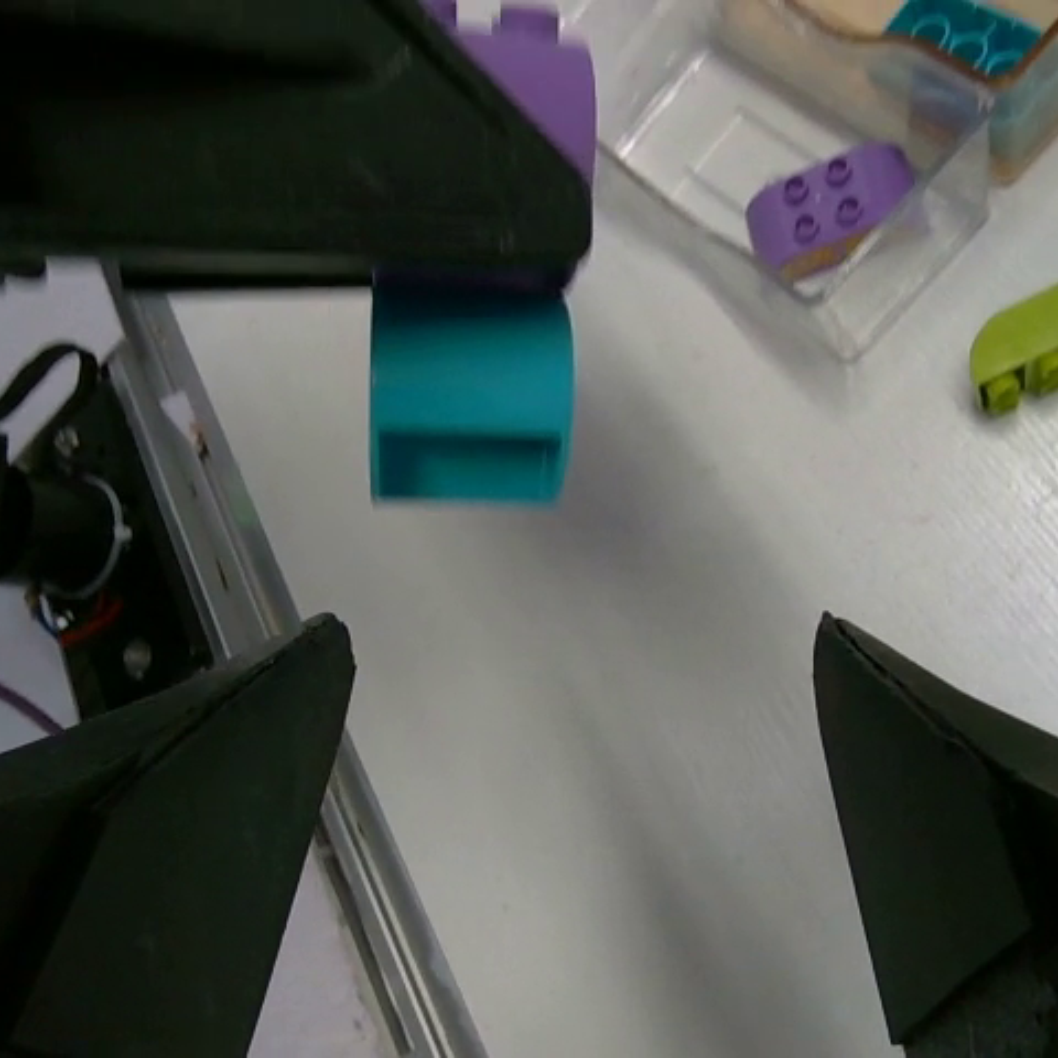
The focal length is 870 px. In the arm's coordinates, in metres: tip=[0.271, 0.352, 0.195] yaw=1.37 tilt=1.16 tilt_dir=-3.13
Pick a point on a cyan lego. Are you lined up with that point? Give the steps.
Cyan lego: pixel (970, 34)
Where the gripper would land if lowered straight down: (811, 690)
Error right in the picture ~ 0.072 m
Error up in the picture ~ 0.221 m
Picture right, in the arm's axes = (cos(yaw), sin(yaw)) = (cos(1.37), sin(1.37)) = (0.199, 0.980)
Picture up, in the arm's axes = (-sin(yaw), cos(yaw)) = (-0.980, 0.199)
Move = error right * picture right + error up * picture up = 0.072 * (0.199, 0.980) + 0.221 * (-0.980, 0.199) = (-0.202, 0.115) m
Target = tip + move = (0.271, 0.352) + (-0.202, 0.115) = (0.069, 0.467) m
Distance to move = sqrt((-0.202)**2 + 0.115**2) = 0.232 m
Lined up (within 0.02 m)? 0.232 >= 0.02, so no
